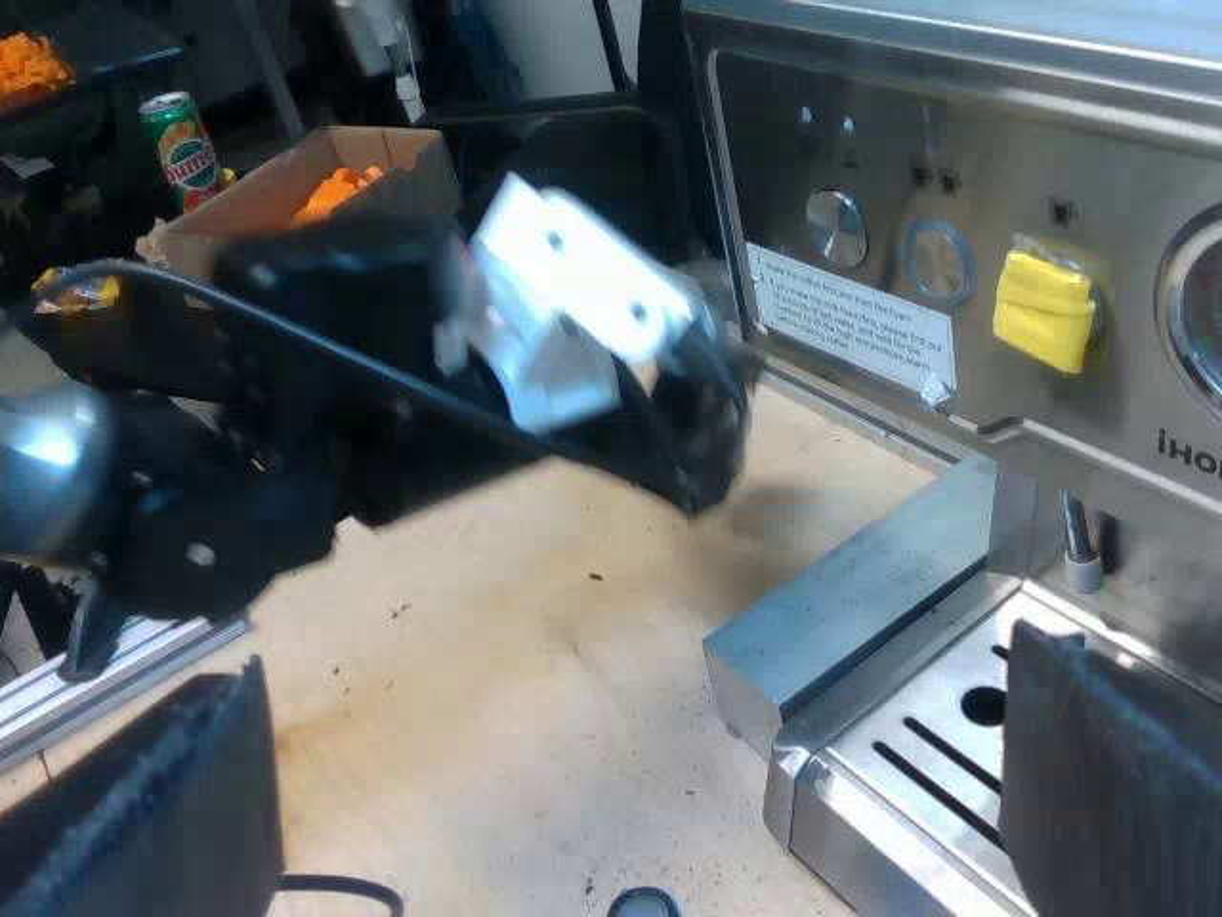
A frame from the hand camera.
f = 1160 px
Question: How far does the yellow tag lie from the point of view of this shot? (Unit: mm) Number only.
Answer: 226

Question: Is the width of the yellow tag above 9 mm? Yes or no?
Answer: yes

